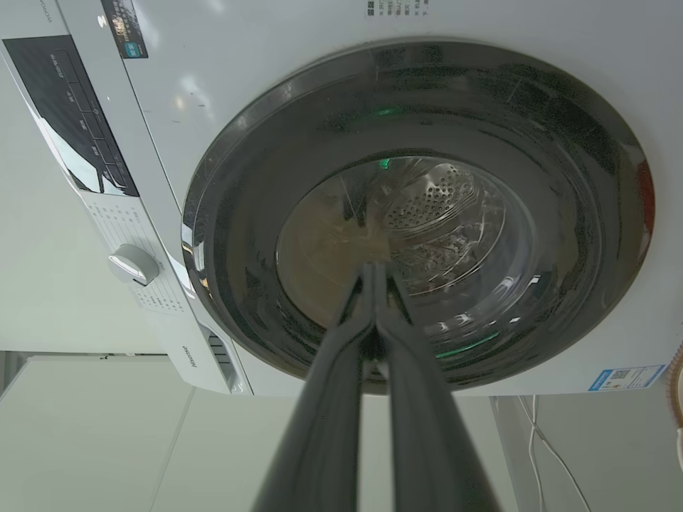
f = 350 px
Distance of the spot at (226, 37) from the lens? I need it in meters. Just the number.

0.281

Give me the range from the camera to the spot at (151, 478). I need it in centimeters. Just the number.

112.5

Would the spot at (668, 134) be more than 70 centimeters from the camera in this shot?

Nope.

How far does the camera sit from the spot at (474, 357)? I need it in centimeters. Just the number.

49.0

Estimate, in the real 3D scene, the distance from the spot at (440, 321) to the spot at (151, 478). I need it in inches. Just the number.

44.5

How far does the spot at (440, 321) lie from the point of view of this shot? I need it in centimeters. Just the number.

50.2

